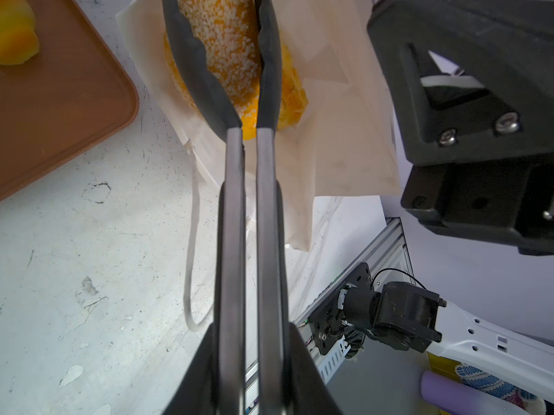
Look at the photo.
Q1. please estimate depth for the point at x=77, y=177
Report lengths in inches. Format: JSON
A1. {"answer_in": 8.0}

Q2. From this vantage point, how far off is the point at x=194, y=15 in inches? Format: JSON
A2. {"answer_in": 4.0}

Q3. Distance from camera to the point at x=411, y=111: does it exceed 7.1 inches? Format: JSON
A3. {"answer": false}

Q4. how about the point at x=489, y=274, is it farther than 10 inches from the camera
Format: JSON
A4. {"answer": true}

Q5. Of the point at x=95, y=391 and the point at x=221, y=361, which one is farther from the camera? Format: JSON
A5. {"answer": "point at x=95, y=391"}

Q6. Work out how far the point at x=520, y=46 is from the camera's viewpoint. Report lengths in inches. Format: JSON
A6. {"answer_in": 3.4}

Q7. Compute the norm of the vector from the point at x=194, y=15 to the point at x=77, y=177. Report lengths in inches. Format: JSON
A7. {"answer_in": 7.6}

Q8. distance the point at x=95, y=391 and the point at x=520, y=46
Report lengths in inches. Format: JSON
A8. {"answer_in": 13.7}

